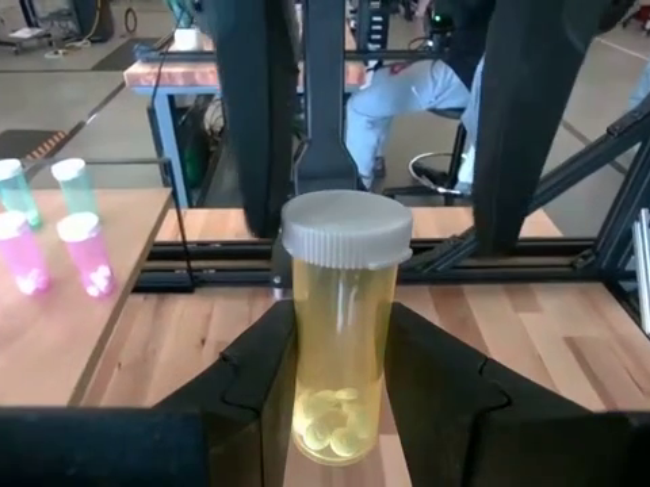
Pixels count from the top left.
**distance from camera to the point at x=56, y=125?
a. 12.4 meters b. 3.0 meters c. 6.1 meters**
b.

**please estimate depth for the point at x=233, y=298
a. 0.5 meters b. 0.9 meters**
a.

**Tell me the distance between the camera and the point at x=176, y=65.
a. 1.4 meters b. 0.8 meters**
a.

**What's the distance to the point at x=211, y=79 from the camera position?
a. 7.3 meters b. 4.2 meters c. 1.4 meters d. 2.4 meters**
c.

**Distance from camera: which is greater, the point at x=202, y=149 or the point at x=614, y=314?
a. the point at x=202, y=149 b. the point at x=614, y=314**
a.

